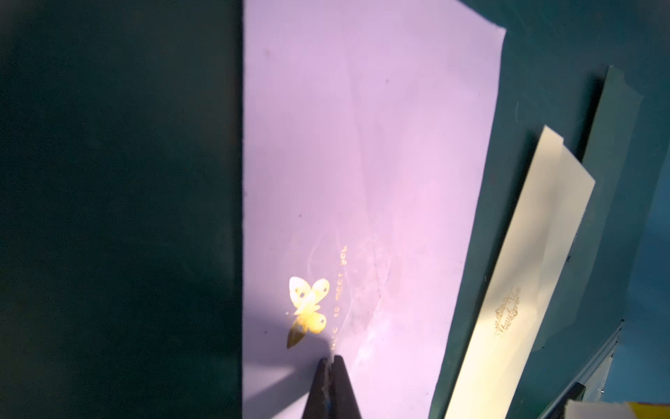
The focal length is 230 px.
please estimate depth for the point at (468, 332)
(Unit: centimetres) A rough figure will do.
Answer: The camera is 15 cm from the point at (468, 332).
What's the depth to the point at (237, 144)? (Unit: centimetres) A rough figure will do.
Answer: I'd estimate 6 cm.
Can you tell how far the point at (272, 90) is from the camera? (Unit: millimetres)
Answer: Its depth is about 63 mm.
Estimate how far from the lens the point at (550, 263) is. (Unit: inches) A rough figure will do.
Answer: 7 in, roughly.
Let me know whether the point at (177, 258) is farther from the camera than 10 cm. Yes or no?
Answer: no
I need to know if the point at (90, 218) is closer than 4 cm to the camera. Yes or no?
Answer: no
